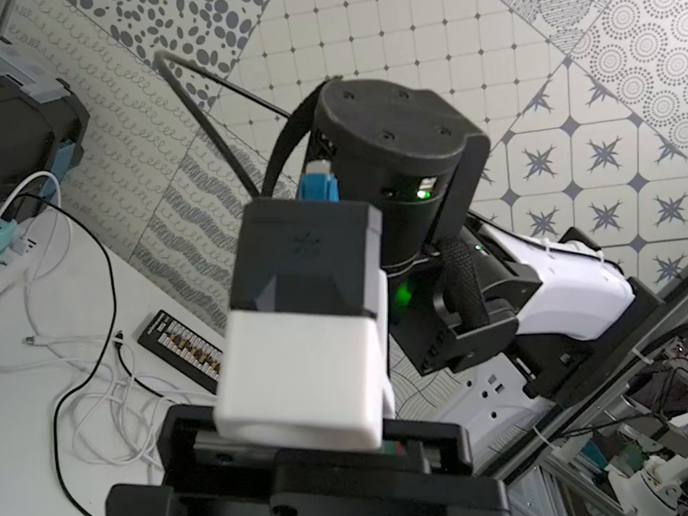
### Please identify which of the surface at <535, 218> and the surface at <24, 343> is nearest the camera.
surface at <24, 343>

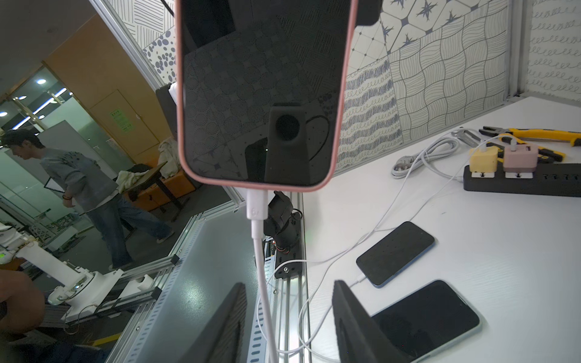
### Please identify which of the surface at <206, 218> and the surface at <502, 266> is nearest the camera.
surface at <502, 266>

